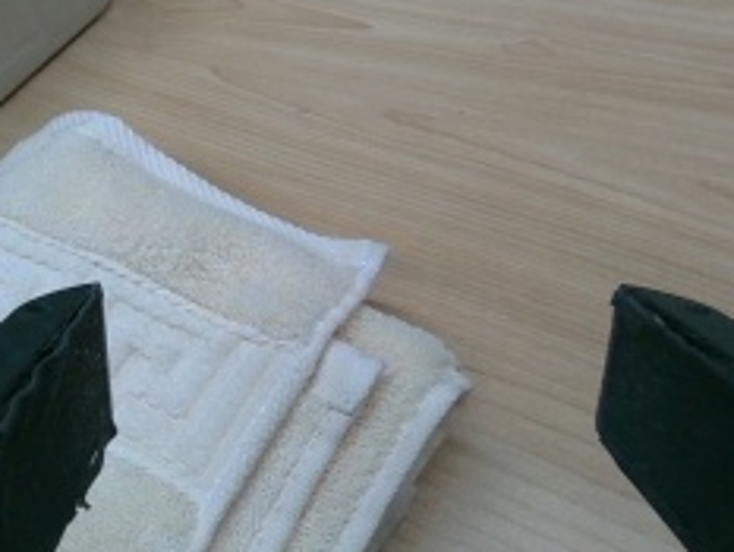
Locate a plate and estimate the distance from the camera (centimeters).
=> I can't find the plate in this picture.
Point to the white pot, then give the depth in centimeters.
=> This image doesn't seem to have a white pot in it.
Where in the image do you see the towel, and how far from the camera (in centimeters)?
=> (259,329), 17 cm
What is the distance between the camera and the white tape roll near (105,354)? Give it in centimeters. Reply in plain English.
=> I don't see any white tape roll in this image.
